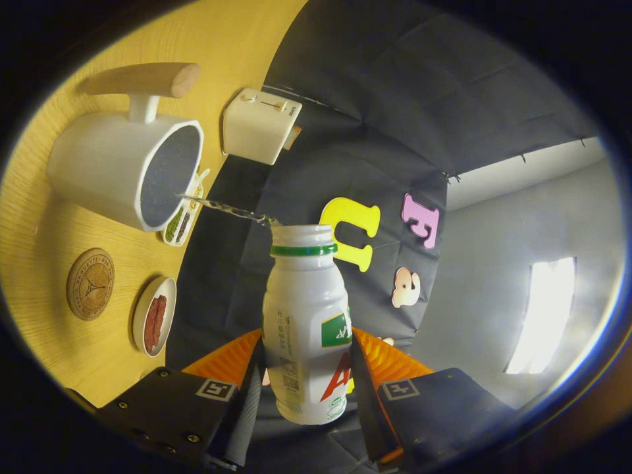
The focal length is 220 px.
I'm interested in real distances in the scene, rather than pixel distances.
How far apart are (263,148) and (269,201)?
248 mm

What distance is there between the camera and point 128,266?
0.683 feet

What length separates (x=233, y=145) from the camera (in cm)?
44.8

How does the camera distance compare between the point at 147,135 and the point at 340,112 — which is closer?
the point at 147,135

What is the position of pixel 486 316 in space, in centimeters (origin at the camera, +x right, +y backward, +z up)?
(123.1, -107.4, -63.4)

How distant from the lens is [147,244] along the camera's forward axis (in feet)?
0.84

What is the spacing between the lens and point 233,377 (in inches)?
2.88

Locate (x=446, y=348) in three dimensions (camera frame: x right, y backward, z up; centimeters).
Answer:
(104.3, -125.8, -99.5)

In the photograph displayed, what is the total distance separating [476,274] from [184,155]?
5.767 ft

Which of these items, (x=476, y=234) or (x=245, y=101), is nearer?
(x=245, y=101)

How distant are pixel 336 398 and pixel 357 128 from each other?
961mm

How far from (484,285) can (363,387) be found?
65.05 inches

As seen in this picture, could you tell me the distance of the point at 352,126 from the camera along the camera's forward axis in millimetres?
787

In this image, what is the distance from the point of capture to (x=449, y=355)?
1.20 meters

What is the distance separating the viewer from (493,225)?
3.977 feet

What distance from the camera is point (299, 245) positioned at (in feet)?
0.33

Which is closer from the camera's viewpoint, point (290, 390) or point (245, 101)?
point (290, 390)
